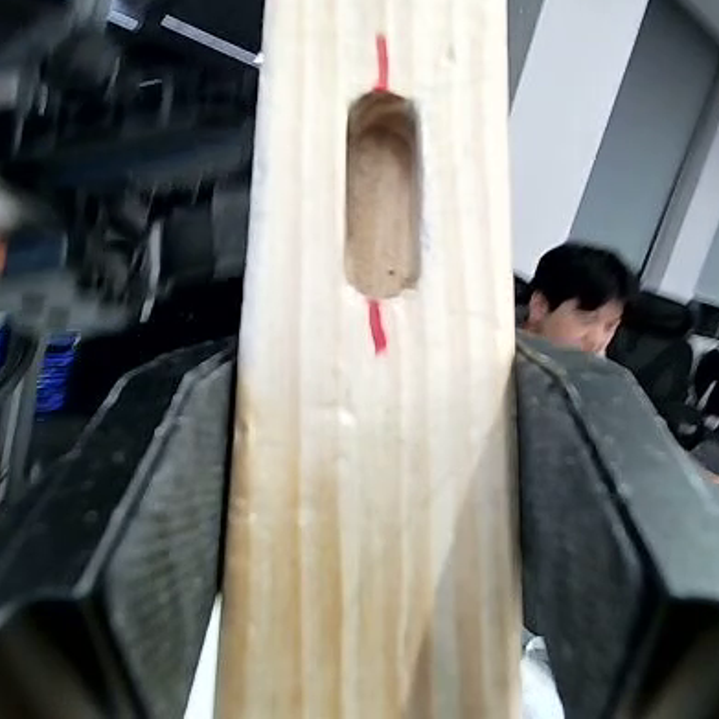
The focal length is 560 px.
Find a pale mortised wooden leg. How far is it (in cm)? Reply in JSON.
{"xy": [376, 2], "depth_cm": 9.1}
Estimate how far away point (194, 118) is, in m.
0.127
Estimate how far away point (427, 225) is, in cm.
8.5
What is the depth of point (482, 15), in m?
0.093
